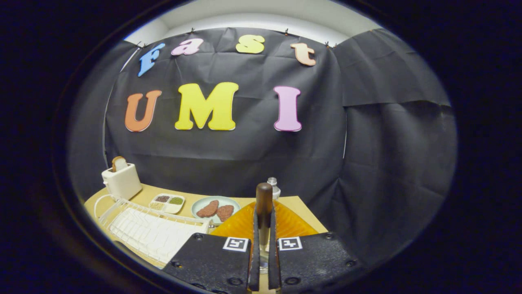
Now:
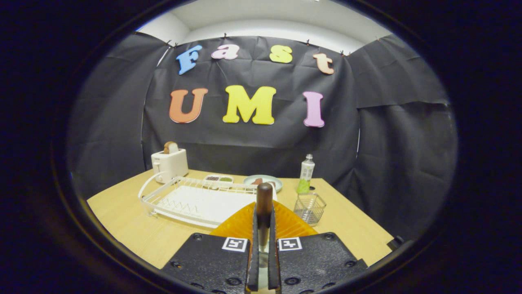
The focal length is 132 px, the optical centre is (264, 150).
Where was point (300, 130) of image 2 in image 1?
[270, 136]
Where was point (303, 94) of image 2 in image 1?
[274, 89]
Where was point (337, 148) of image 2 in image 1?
[318, 157]
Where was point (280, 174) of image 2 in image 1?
[245, 191]
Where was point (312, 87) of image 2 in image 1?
[287, 81]
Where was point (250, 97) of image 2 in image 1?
[206, 96]
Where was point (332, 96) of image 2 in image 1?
[313, 92]
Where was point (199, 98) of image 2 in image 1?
[152, 101]
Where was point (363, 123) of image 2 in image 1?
[351, 124]
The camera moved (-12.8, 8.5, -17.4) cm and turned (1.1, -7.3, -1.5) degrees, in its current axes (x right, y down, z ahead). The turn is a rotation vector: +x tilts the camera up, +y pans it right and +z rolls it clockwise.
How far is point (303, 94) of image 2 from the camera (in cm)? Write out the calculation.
Match in image 1: (274, 89)
Lens distortion: too large to triangulate
Estimated depth ~ 81.2 cm
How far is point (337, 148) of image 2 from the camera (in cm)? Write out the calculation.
Match in image 1: (318, 157)
Lens distortion: too large to triangulate
Estimated depth ~ 86.3 cm
